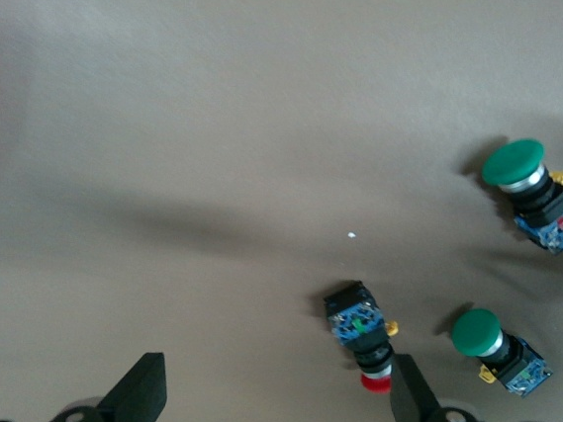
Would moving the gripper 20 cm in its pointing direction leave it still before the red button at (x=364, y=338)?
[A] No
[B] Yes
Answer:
A
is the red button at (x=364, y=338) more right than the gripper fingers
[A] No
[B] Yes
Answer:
B
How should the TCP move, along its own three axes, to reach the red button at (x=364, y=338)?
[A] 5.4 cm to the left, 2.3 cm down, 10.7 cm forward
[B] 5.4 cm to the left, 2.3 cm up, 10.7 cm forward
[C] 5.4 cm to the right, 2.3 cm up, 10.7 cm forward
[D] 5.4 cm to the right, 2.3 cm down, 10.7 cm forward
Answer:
D
